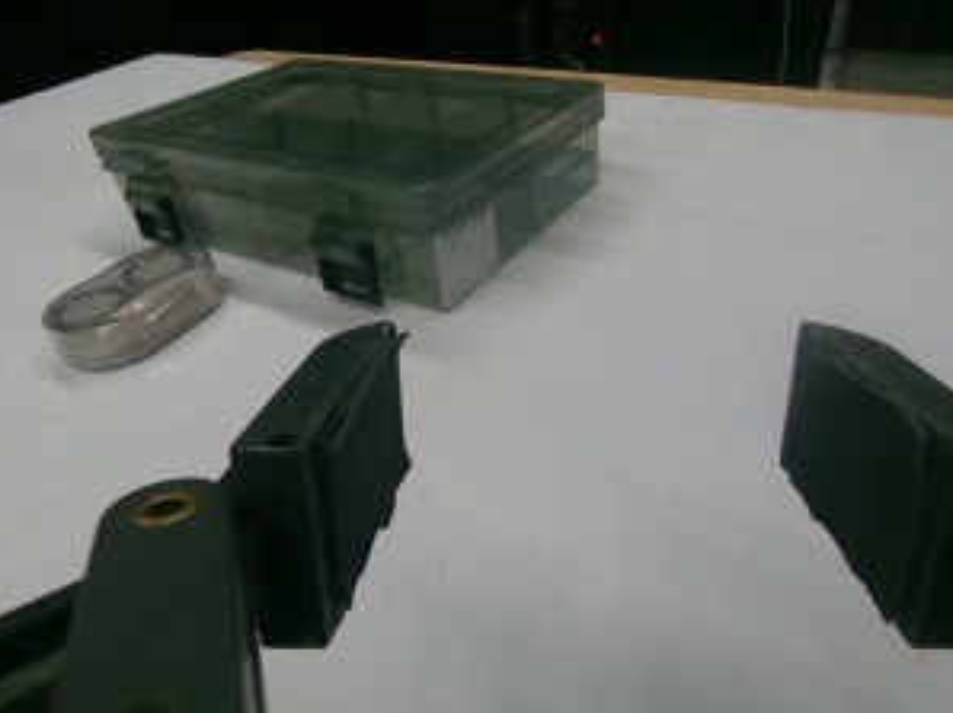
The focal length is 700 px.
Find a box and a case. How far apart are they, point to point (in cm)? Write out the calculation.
Box: pixel (359, 171), depth ≈ 24.1 cm
Case: pixel (135, 302), depth ≈ 24.7 cm
Difference across the image ≈ 9.3 cm
Depth difference = 24.7 − 24.1 = 0.6 cm
Total distance = √(difference across the image² + depth difference²) = √(9.3² + 0.6²) = 9.3 cm
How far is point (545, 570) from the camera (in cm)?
16.5
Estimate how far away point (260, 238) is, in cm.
28.6
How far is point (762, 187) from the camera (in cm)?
32.0
